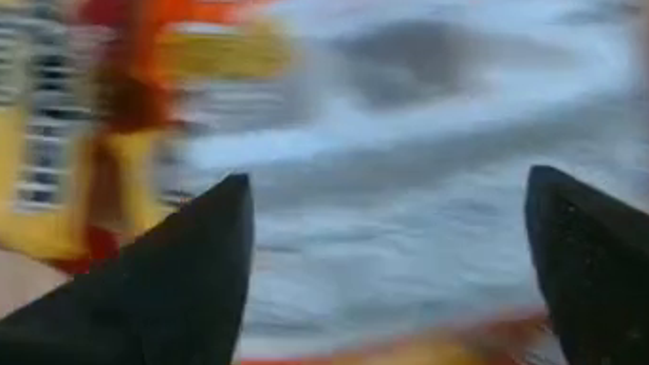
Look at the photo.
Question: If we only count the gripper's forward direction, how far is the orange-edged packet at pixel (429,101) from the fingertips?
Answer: Approx. 4 cm.

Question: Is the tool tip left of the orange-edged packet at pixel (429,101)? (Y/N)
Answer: Y

